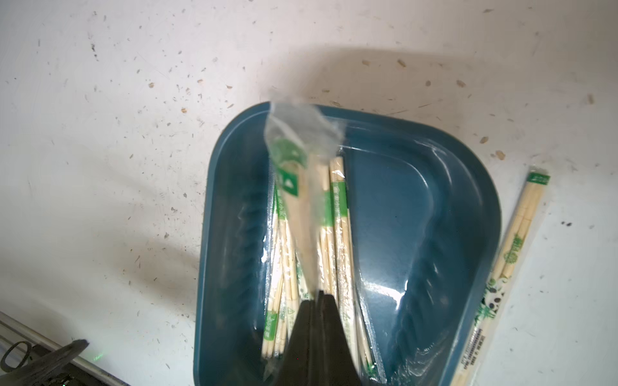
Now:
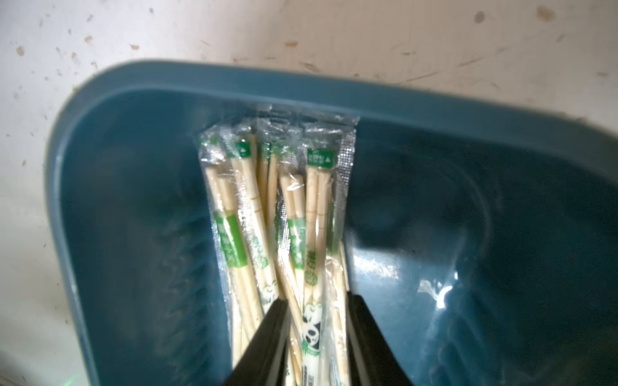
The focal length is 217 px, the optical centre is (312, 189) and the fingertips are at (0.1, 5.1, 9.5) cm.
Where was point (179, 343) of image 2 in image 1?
[235, 279]
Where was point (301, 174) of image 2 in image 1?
[327, 163]
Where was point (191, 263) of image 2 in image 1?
[247, 223]
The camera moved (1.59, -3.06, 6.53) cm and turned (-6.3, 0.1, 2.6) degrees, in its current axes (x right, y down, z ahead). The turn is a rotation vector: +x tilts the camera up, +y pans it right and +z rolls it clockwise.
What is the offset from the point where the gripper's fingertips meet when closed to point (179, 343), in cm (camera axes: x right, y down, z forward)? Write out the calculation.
Match in image 1: (235, 279)
Lens distortion: small
With the camera's turn undone = (235, 279) rotated by (6.3, -0.1, -2.6) degrees = (241, 255)
Disparity in y = 255 − 343 = -88 px
Pixels from centre = 255 − 189 = 66 px
Depth = (focal length × move down − pixels from centre × move ahead) ÷ disparity = (217 × (-3.06) − 66 × 6.53) ÷ (-88) = (-664.02 − 430.98) ÷ (-88) = -1095 ÷ (-88) = 12.4 cm
Right of the camera ≈ -7.6 cm
Down from the camera ≈ 8.2 cm
Offset = (right, down, depth) − fingertips = (-7.6, 8.2, 12.4) − (0.1, 5.1, 9.5) = (-7.7, 3.1, 2.9) cm
Is that point where the fingertips would close? no
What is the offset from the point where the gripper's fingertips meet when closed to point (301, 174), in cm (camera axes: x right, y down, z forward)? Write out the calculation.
Match in image 1: (327, 163)
Lens distortion: small
With the camera's turn undone = (327, 163) rotated by (6.3, -0.1, -2.6) degrees = (325, 138)
Disparity in y = 138 − 174 = -36 px
Pixels from centre = 138 − 189 = -51 px
Depth = (focal length × move down − pixels from centre × move ahead) ÷ disparity = (217 × (-3.06) − (-51) × 6.53) ÷ (-36) = (-664.02 − (-333.03)) ÷ (-36) = -330.99 ÷ (-36) = 9.2 cm
Right of the camera = (x − centre x) × depth ÷ focal length = (301 − 312) × 9.2 ÷ 217 = -0.5 cm
Down from the camera = (y − centre y) × depth ÷ focal length = (174 − 189) × 9.2 ÷ 217 = -0.6 cm
Offset = (right, down, depth) − fingertips = (-0.5, -0.6, 9.2) − (0.1, 5.1, 9.5) = (-0.6, -5.7, -0.3) cm
Is that point where the fingertips would close? no
